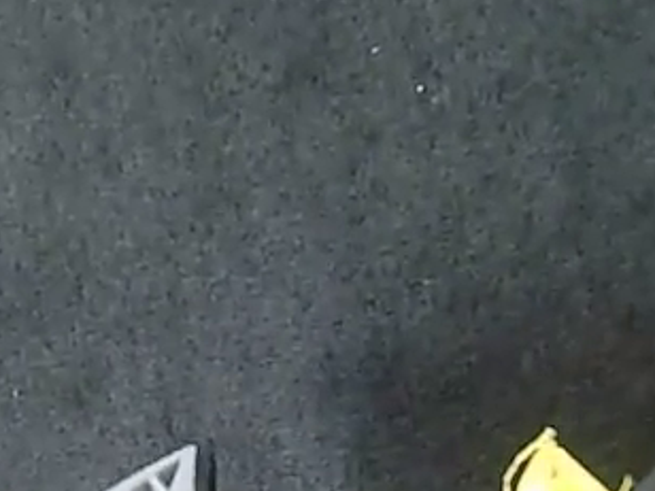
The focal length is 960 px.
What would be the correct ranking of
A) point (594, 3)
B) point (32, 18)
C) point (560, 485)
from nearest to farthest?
point (560, 485), point (594, 3), point (32, 18)

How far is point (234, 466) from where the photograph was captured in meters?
0.152

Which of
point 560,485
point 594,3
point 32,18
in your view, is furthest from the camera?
point 32,18

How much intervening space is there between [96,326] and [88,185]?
0.93 inches

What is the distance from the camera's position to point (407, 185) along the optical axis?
14.9 cm

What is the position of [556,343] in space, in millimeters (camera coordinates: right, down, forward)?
(33, 14, 143)

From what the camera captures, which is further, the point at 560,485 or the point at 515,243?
the point at 515,243

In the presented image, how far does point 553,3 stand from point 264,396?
0.237ft

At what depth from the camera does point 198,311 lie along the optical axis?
155 millimetres

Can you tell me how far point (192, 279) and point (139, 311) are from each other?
11mm

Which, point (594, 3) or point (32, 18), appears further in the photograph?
point (32, 18)

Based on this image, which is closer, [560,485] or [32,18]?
[560,485]

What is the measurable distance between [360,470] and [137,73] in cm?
7.4

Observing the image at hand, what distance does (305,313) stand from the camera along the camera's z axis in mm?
151

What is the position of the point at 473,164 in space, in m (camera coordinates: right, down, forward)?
(0.021, -0.012, 0.147)

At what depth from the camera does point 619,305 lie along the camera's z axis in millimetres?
141

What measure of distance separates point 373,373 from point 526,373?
2.3 centimetres

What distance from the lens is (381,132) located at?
5.92 inches

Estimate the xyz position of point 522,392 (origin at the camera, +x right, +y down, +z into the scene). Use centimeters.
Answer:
(2.9, 2.2, 14.4)

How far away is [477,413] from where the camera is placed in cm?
14.5

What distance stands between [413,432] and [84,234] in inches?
2.50

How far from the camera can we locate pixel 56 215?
0.532 feet

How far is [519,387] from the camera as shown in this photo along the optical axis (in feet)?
0.471
